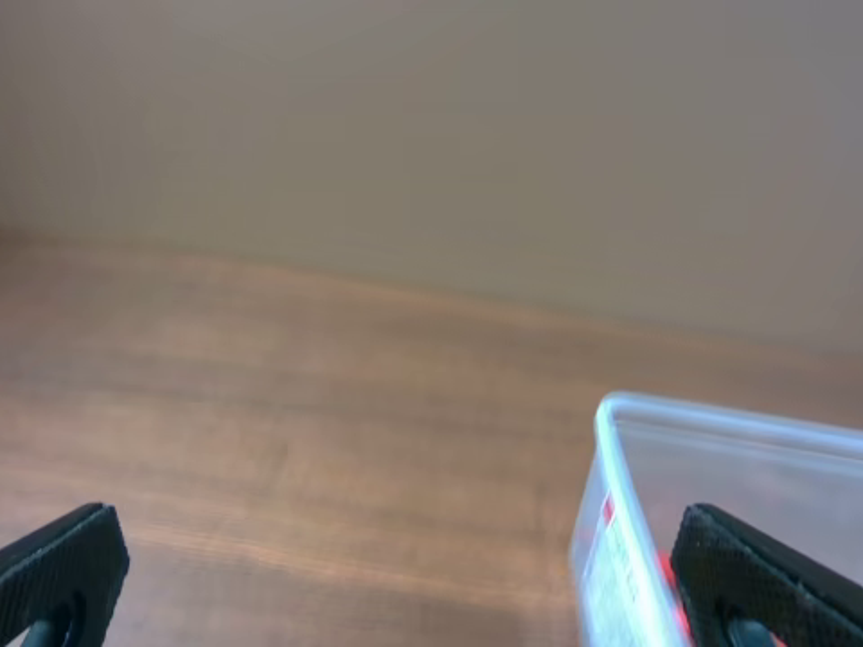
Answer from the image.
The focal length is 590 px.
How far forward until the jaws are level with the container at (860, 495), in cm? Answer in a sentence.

To be level with the container at (860, 495), the gripper must still advance 16.9 centimetres.

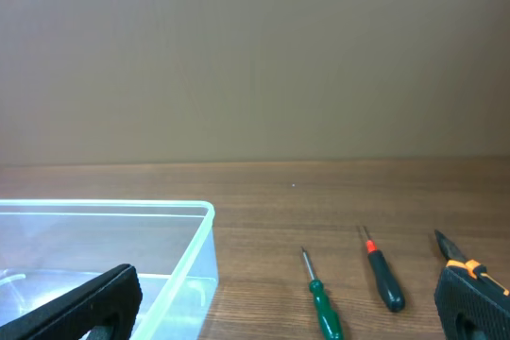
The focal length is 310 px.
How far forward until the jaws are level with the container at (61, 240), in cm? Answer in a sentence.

To be level with the container at (61, 240), the gripper must still advance 21.1 centimetres.

